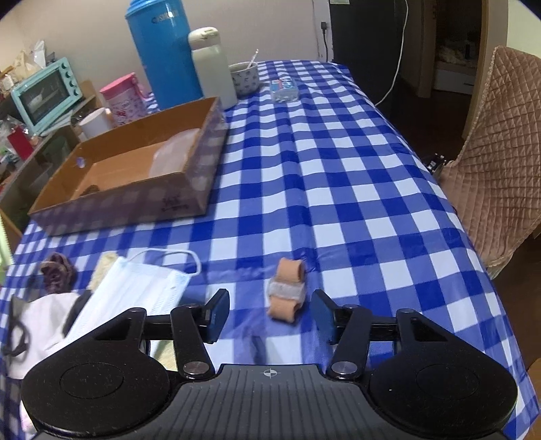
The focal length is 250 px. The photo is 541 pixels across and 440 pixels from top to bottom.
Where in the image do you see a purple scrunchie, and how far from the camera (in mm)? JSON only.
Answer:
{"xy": [55, 272], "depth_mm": 237}

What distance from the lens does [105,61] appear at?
885 millimetres

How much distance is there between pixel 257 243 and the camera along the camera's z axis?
25.6 cm

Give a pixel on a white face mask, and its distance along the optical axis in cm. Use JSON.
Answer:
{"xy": [135, 294], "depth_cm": 18.9}

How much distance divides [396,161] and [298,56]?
3.380 ft

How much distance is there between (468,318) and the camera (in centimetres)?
16.7

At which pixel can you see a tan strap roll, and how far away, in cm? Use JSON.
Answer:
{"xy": [287, 289], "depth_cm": 19.5}

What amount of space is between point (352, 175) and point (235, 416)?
0.30 m

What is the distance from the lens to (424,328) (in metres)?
0.07

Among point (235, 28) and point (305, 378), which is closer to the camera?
point (305, 378)

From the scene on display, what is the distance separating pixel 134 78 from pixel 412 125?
2.00 metres

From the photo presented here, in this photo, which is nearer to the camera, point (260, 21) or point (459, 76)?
point (260, 21)

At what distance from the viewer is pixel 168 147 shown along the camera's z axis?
35.5 cm

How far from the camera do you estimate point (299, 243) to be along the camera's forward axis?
24.7 cm

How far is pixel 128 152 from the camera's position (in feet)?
1.45

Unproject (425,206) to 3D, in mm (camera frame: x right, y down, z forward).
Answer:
(178, -31, 249)

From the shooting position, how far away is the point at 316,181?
299 mm

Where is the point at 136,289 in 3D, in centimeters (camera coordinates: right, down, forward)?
(-11.5, 4.8, 19.4)

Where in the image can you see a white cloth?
(37, 325)

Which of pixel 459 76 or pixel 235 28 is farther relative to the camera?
pixel 459 76

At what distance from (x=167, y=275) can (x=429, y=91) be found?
297.3 cm
